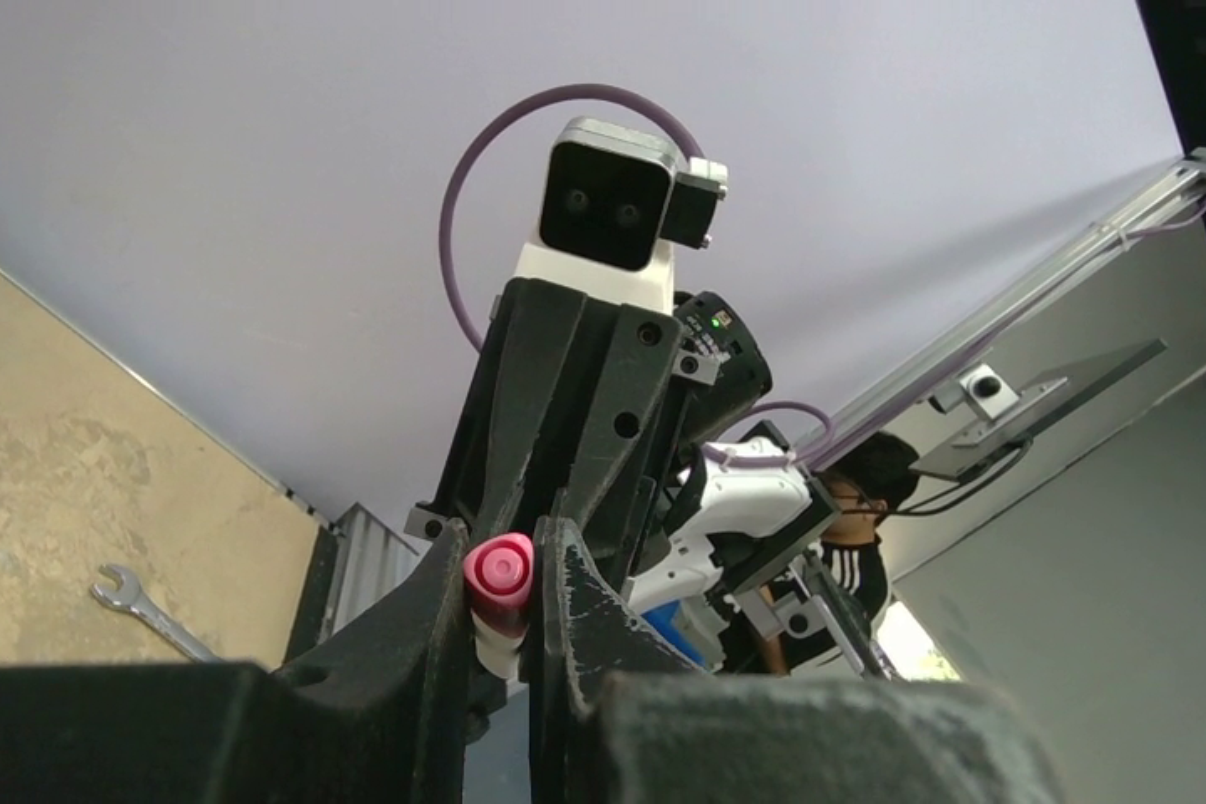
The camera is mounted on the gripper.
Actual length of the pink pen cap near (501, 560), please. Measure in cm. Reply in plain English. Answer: It's 1.6 centimetres long.
